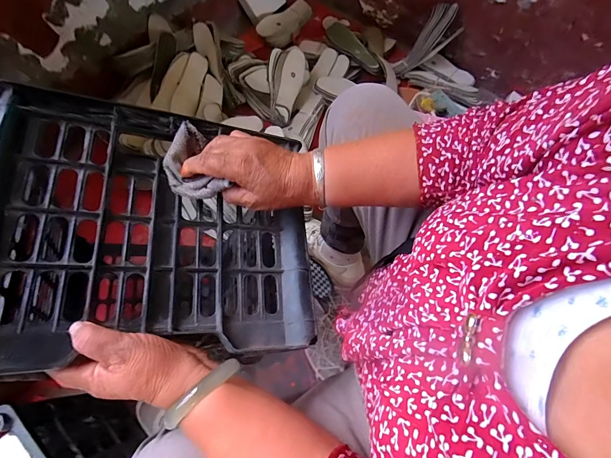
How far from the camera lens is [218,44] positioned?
97.8 centimetres

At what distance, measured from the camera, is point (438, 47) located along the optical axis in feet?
3.458

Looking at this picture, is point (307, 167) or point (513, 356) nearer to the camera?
point (513, 356)

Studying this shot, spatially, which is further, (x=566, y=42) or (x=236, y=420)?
(x=566, y=42)

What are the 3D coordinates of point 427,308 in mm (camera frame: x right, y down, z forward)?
(90, 59, 240)

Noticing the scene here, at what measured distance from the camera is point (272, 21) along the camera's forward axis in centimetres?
114.0

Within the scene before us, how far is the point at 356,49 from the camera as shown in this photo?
102.6 centimetres

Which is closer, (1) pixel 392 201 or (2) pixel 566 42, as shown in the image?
(1) pixel 392 201

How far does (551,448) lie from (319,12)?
1473 mm

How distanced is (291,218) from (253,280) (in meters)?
0.090

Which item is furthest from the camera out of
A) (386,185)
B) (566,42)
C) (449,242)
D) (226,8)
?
(226,8)

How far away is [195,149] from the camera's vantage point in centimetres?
37.0

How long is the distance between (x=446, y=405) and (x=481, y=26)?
45.04 inches

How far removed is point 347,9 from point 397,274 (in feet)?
4.015

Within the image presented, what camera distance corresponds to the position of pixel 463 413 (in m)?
0.179

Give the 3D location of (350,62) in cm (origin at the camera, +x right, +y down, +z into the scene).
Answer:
(14.6, -54.4, 105.9)

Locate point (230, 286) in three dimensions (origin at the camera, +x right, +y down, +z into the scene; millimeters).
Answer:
(-81, 63, 351)

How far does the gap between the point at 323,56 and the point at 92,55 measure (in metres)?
0.660

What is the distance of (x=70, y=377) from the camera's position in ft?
0.877

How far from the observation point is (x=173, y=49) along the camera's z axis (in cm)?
91.1

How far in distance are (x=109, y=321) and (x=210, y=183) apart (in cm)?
16.0

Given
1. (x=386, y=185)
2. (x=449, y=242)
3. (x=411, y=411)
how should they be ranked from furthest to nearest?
(x=386, y=185) > (x=449, y=242) > (x=411, y=411)

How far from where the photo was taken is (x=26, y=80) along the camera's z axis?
0.758m
